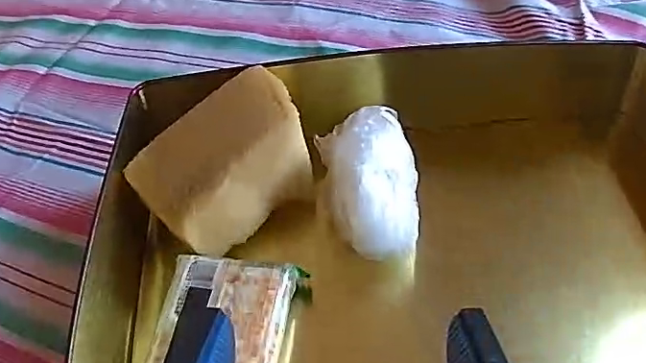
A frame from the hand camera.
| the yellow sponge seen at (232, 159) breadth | 7.4 centimeters |
